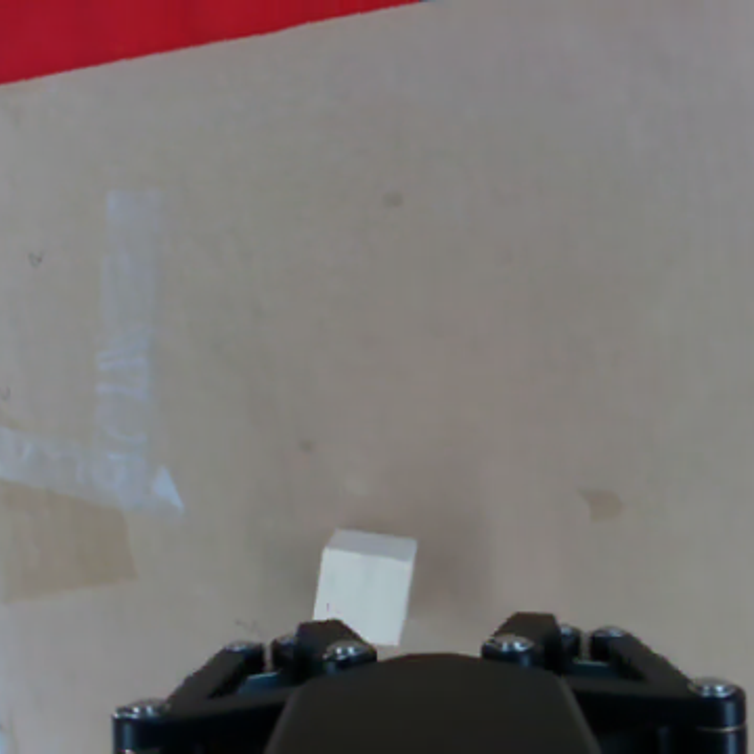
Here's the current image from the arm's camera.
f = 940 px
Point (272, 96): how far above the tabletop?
0.000 m

